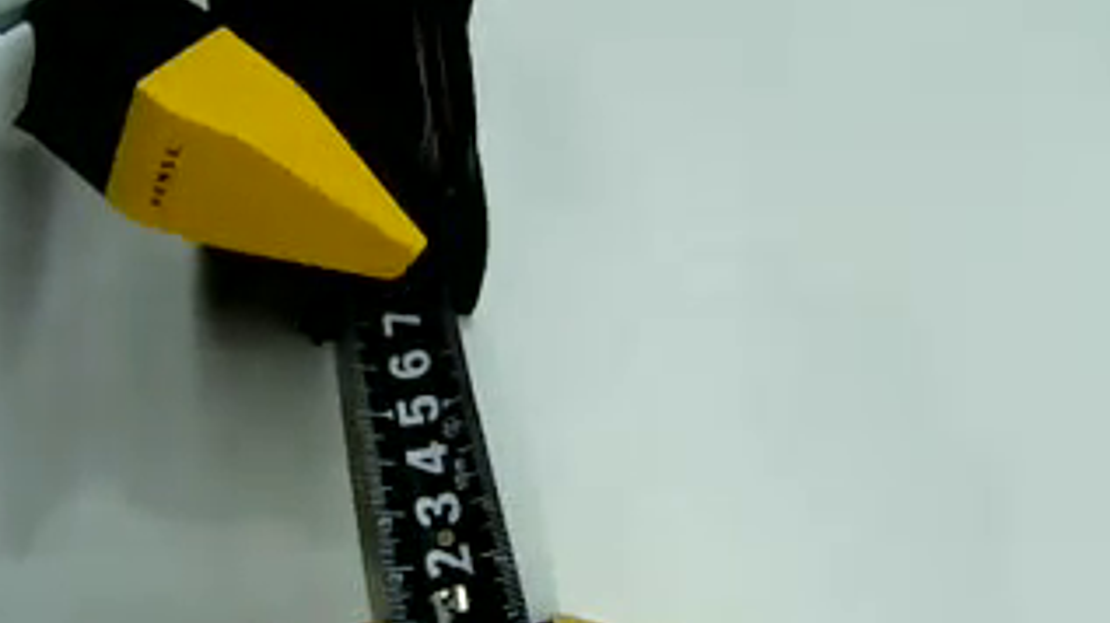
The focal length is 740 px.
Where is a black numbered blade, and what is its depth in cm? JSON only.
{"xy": [442, 565], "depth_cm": 11.2}
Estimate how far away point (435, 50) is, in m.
0.145
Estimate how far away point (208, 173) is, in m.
0.111
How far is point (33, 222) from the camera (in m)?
0.194
